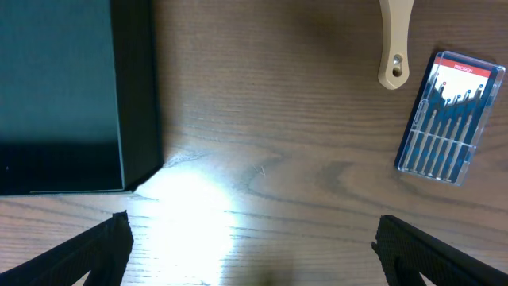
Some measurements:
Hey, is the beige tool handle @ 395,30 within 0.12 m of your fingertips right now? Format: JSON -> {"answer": false}
